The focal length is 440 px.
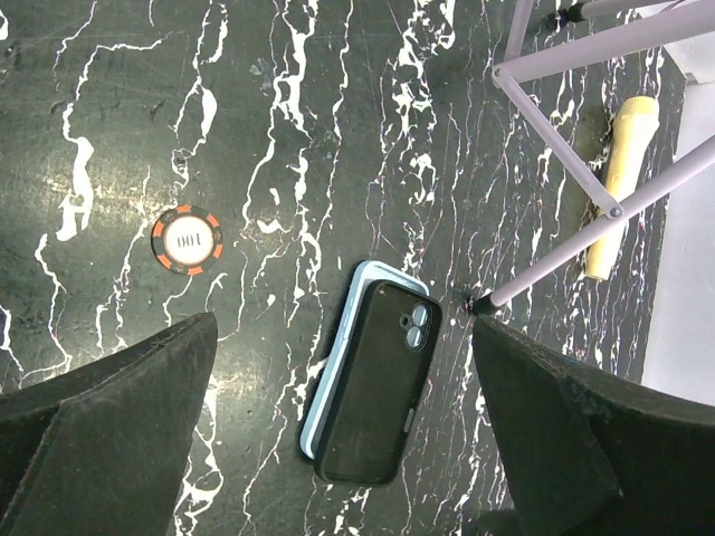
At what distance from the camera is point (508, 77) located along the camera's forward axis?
34.3 centimetres

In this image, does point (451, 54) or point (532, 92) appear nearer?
point (451, 54)

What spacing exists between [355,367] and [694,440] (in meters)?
0.272

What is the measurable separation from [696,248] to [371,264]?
2.164 feet

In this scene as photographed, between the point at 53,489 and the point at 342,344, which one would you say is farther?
the point at 342,344

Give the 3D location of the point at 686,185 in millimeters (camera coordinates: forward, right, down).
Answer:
(724, 565, -144)

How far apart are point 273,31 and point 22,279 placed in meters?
0.200

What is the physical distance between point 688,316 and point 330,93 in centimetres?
70.6

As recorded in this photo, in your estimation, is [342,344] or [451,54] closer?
[342,344]

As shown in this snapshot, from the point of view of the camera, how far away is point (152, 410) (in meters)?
0.101

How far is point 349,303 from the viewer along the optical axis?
0.321 metres

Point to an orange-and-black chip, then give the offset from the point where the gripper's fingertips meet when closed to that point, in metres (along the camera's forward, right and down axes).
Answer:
(187, 239), offset (0.101, -0.091, -0.037)

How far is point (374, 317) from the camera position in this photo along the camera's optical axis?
0.332 metres

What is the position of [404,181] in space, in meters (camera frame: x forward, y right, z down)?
(0.352, 0.045, -0.072)

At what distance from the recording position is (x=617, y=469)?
7.1 cm

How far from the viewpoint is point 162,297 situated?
248 mm

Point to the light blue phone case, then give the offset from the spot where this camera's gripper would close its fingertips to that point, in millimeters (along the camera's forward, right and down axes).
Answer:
[332,381], offset (166, -10, 61)

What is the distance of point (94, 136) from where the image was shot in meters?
0.220

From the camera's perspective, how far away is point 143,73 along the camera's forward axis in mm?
231
